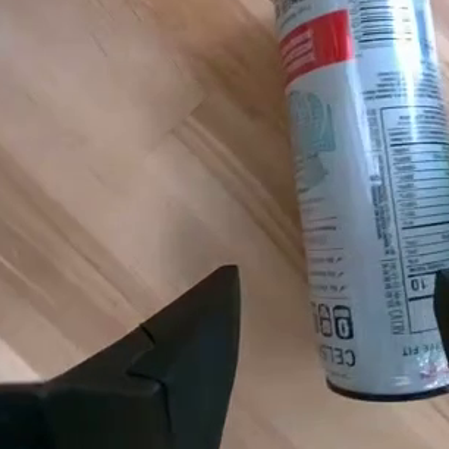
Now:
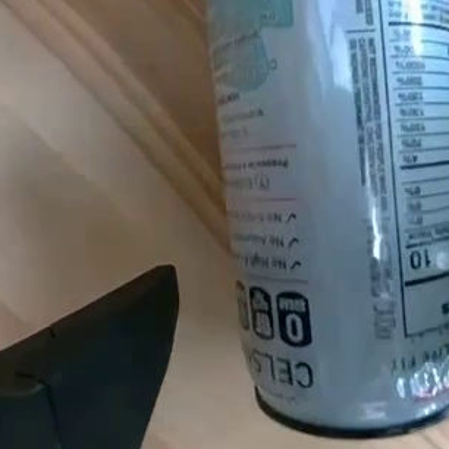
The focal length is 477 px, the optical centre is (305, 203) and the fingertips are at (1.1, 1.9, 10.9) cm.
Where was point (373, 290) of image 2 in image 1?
[388, 303]
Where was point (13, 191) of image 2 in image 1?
[178, 248]
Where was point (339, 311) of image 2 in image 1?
[368, 316]
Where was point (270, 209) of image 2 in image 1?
[328, 255]
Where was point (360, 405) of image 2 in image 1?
[385, 378]
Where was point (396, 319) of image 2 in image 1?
[404, 321]
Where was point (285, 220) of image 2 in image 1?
[335, 261]
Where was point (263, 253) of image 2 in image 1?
[324, 282]
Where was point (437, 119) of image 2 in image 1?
[426, 198]
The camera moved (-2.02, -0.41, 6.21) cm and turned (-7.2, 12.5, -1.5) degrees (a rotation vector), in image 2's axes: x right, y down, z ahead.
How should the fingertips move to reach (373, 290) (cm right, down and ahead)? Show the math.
In image 1: (388, 303)
Lens distortion: small
Corrected for the turn = (388, 303) rotated by (7.2, -12.5, 1.5) degrees = (281, 241)
Disparity in x = 281 - 373 = -92 px
Pixels from centre = 281 - 305 = -24 px
Depth = (focal length · move right - pixels from centre · move ahead) / disparity = (477 · (-2.02) - (-24) · 6.21) / (-92) = (-963.54 - (-149.04)) / (-92) = -814.5 / (-92) = 8.9 cm
Right of the camera = (x - centre x) · depth / focal length = (373 - 305) · 8.9 / 477 = 1.3 cm
Down from the camera = (y - centre y) · depth / focal length = (290 - 203) · 8.9 / 477 = 1.6 cm
From the fingertips = (right, down, depth) - fingertips = (1.3, 1.6, 8.9) - (1.1, 1.9, 10.9) = (0.2, -0.3, -2.0) cm
Between the fingers? yes
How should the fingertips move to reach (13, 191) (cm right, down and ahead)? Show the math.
In image 1: (178, 248)
Lens distortion: small
Corrected for the turn = (178, 248) rotated by (7.2, -12.5, 1.5) degrees = (58, 184)
Disparity in x = 58 - 13 = 45 px
Pixels from centre = 58 - 305 = -247 px
Depth = (focal length · move right - pixels from centre · move ahead) / disparity = (477 · (-2.02) - (-247) · 6.21) / 45 = (-963.54 - (-1533.87)) / 45 = 570.33 / 45 = 12.7 cm
Right of the camera = (x - centre x) · depth / focal length = (13 - 305) · 12.7 / 477 = -7.8 cm
Down from the camera = (y - centre y) · depth / focal length = (191 - 203) · 12.7 / 477 = -0.3 cm
From the fingertips = (right, down, depth) - fingertips = (-7.8, -0.3, 12.7) - (1.1, 1.9, 10.9) = (-8.9, -2.2, 1.8) cm
Between the fingers? no
